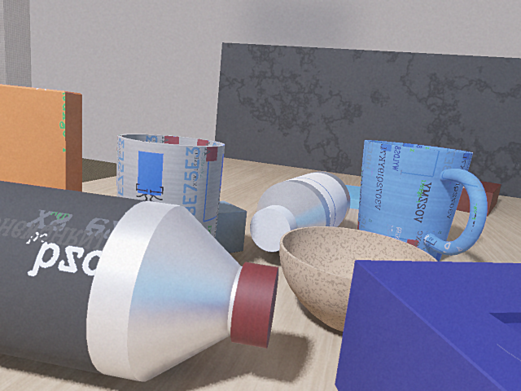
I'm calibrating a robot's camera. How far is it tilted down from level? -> ~12 deg.
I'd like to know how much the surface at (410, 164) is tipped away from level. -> ~87 deg.
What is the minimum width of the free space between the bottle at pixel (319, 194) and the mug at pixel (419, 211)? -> ~1.0 centimetres.
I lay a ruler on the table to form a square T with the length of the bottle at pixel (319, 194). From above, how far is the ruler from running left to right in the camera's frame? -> ~24 deg.
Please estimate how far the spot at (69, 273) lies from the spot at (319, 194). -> ~19.7 centimetres.
